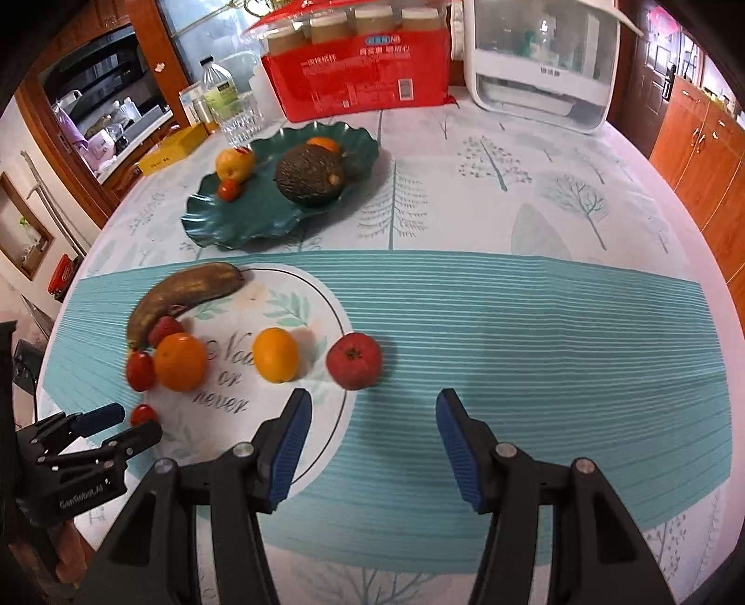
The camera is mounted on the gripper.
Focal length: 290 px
Query: If I'm looking through this camera, how far away is the brown banana at pixel (192,286)?
Result: 20.6 cm
Query: will need to grip the rough red fruit at pixel (355,356), how wide is it
Result: 3.2 cm
Query: How far does the dark green plate at pixel (262,213) sit from the avocado at pixel (308,175)?
Result: 8.0 cm
